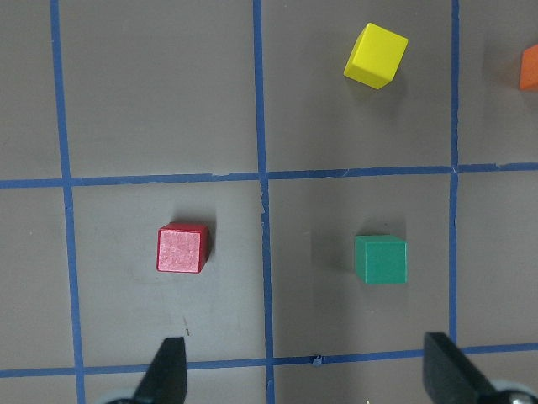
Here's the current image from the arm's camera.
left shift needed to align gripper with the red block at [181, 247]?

Yes

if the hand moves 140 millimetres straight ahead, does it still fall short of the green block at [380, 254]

Yes

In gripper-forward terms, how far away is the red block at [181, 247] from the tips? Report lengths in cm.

27.9

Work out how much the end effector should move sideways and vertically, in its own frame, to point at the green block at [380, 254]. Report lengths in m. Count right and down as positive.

(+0.113, +0.032)

